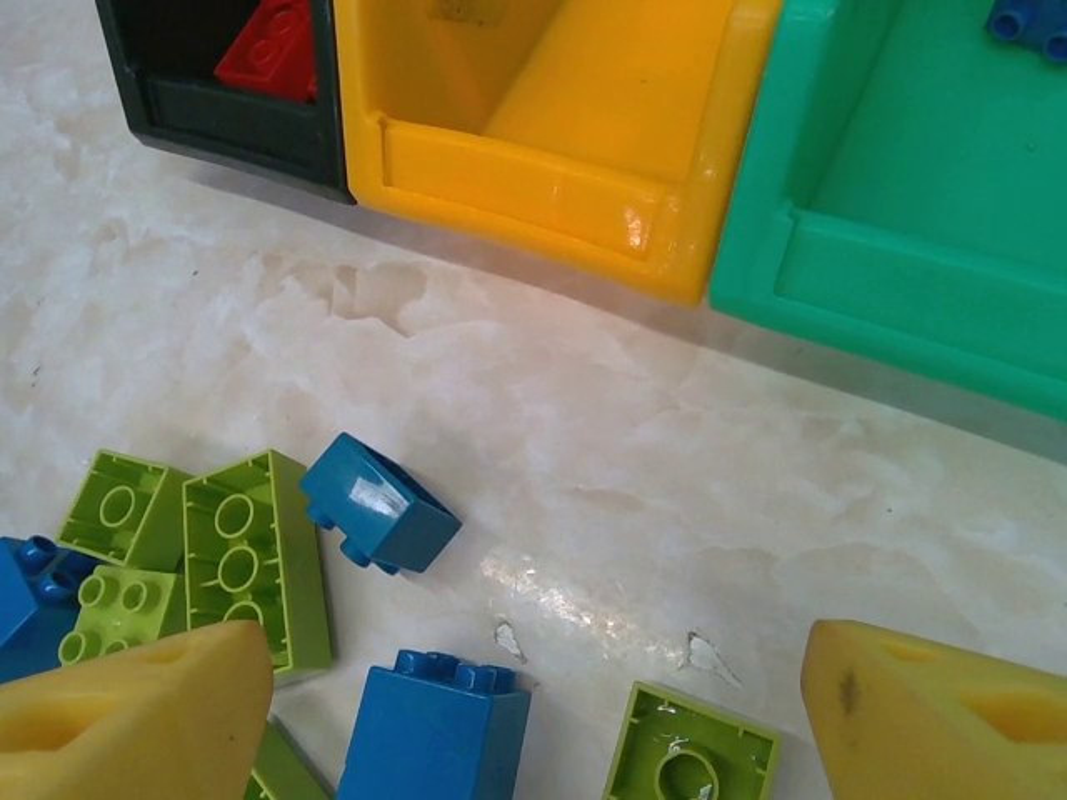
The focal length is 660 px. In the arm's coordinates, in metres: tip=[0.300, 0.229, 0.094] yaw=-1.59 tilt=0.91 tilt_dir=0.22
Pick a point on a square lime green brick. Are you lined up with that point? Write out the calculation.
Square lime green brick: at (684, 767)
Spot straight below the gripper: (630, 674)
Offset right in the picture ≈ 0.012 m
Offset up in the picture ≈ -0.019 m
Picture right, in the arm's axes = (cos(yaw), sin(yaw)) = (cos(-1.59), sin(-1.59)) = (-0.019, -1.000)
Picture up, in the arm's axes = (-sin(yaw), cos(yaw)) = (1.000, -0.019)
Move = offset right × picture right + offset up × picture up = 0.012 × (-0.019, -1.000) + (-0.019) × (1.000, -0.019) = (-0.019, -0.012) m
New position = tip + move = (0.300, 0.229) + (-0.019, -0.012) = (0.281, 0.217) m
Distance to move = √((-0.019)² + (-0.012)²) = 0.022 m
Lined up (within 0.02 m)? 0.022 ≥ 0.02, so no
